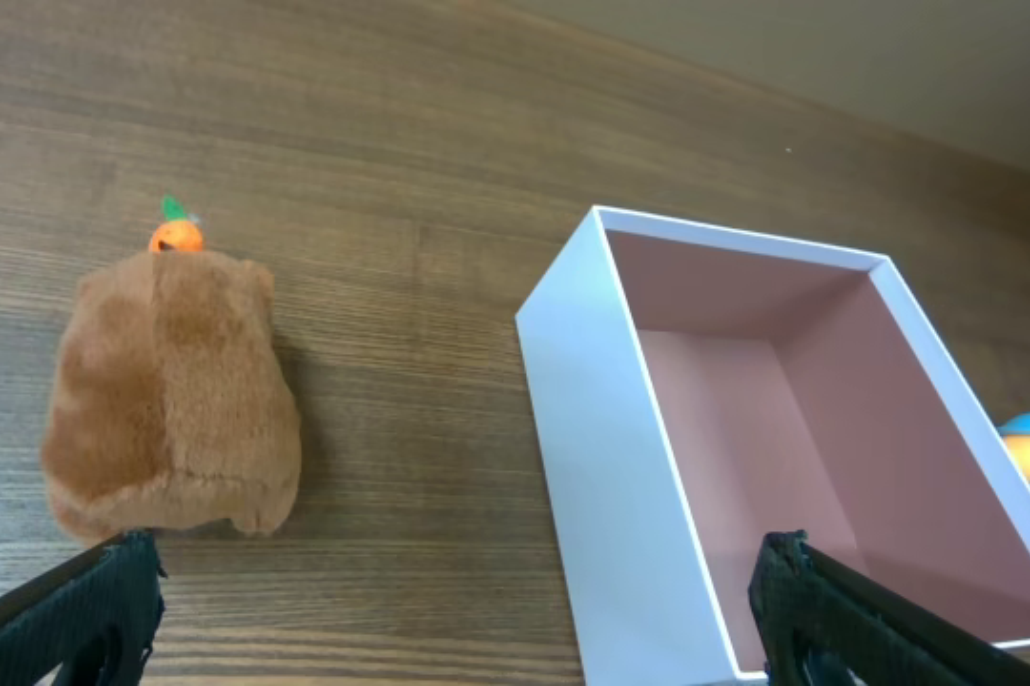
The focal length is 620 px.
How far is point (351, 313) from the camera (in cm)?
31.3
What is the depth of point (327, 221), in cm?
33.9
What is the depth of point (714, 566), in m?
0.304
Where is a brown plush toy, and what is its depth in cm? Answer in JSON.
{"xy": [172, 446], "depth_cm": 18.2}
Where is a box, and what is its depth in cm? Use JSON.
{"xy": [756, 406], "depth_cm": 37.0}
